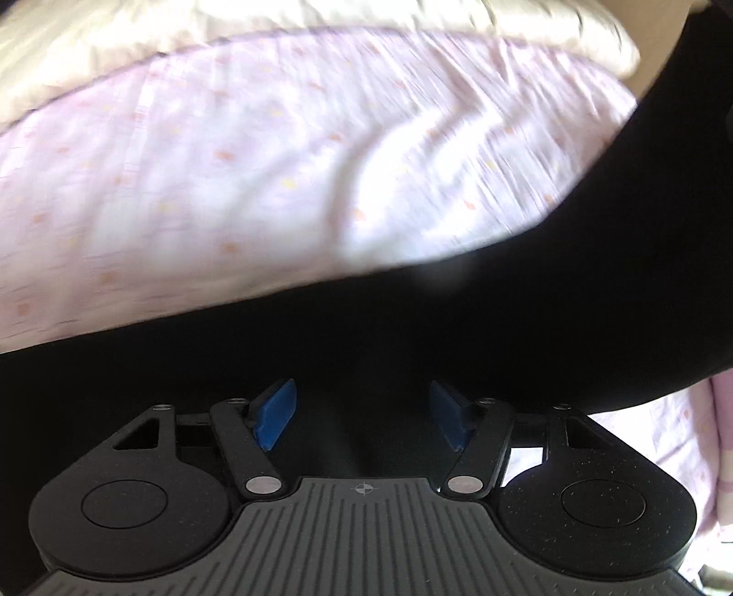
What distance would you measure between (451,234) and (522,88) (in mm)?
296

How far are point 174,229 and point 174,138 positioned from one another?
98 mm

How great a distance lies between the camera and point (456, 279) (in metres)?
0.201

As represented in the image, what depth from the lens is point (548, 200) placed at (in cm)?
26.3

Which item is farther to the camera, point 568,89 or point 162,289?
point 568,89

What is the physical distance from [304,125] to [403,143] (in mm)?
84

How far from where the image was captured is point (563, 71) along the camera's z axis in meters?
0.399

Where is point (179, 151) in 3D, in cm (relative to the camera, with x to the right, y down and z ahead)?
(-14.8, -12.1, 22.0)

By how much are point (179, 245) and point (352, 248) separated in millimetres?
114

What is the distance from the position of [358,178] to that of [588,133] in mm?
339

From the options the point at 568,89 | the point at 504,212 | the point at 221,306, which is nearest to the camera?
the point at 221,306

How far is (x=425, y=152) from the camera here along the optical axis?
0.843 ft

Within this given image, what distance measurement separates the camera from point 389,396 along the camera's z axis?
150 millimetres

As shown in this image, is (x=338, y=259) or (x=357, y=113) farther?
(x=357, y=113)

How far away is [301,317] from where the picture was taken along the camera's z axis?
0.178 m

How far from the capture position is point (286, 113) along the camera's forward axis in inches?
9.98

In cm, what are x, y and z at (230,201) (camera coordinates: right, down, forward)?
(-9.2, -6.9, 21.1)

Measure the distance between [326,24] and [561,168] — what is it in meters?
0.322

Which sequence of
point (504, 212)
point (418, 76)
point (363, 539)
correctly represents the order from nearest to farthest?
point (363, 539) → point (504, 212) → point (418, 76)

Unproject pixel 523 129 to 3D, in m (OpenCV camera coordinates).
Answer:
(0.170, -0.186, 0.299)

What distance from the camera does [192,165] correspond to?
0.712ft

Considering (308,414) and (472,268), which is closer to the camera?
(308,414)

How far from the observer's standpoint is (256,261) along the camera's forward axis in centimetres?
19.9
